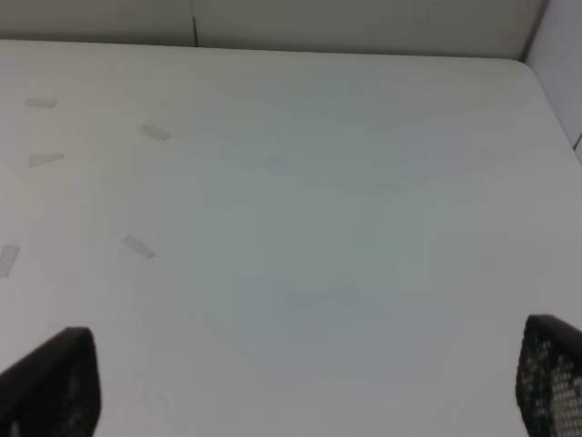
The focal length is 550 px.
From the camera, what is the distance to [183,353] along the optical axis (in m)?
0.402

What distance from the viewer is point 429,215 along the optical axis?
51.0 cm

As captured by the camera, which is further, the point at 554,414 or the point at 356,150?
the point at 356,150

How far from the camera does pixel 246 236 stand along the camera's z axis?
18.90 inches

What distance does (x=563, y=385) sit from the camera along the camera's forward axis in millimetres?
110

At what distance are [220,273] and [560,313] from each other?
0.898 ft

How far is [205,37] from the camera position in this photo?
26.83 inches

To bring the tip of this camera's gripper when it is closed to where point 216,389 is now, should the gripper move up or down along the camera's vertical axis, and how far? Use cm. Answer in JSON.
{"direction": "down", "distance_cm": 8.8}

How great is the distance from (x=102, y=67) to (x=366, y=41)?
317mm

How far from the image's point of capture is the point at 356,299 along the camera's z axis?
17.37 inches

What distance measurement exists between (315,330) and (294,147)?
0.214 meters

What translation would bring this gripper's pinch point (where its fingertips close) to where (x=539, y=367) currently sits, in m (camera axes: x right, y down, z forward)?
(0.050, 0.002, -0.001)

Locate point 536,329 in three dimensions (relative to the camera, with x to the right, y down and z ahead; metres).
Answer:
(0.052, 0.024, 0.121)

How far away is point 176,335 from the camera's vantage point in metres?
0.411

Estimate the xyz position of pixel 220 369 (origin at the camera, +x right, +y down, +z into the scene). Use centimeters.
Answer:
(-5.2, 10.7, 39.5)

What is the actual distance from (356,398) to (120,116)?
14.74 inches

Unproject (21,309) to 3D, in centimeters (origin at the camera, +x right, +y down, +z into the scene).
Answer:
(-20.4, 6.8, 41.9)

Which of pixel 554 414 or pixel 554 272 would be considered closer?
pixel 554 414

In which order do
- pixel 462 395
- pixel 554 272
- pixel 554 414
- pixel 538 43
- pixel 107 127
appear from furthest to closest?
1. pixel 538 43
2. pixel 107 127
3. pixel 554 272
4. pixel 462 395
5. pixel 554 414

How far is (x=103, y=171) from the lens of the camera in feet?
1.715

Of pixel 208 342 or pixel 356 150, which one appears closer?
pixel 208 342

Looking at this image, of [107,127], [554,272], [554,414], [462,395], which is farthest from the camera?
[107,127]

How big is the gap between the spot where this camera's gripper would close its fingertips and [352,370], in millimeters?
294

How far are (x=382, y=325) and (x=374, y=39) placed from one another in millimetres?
401

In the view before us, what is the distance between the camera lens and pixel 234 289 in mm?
441

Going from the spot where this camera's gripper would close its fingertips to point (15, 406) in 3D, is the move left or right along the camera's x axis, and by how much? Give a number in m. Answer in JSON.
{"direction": "left", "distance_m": 0.048}

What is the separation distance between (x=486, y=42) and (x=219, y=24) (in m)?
0.330
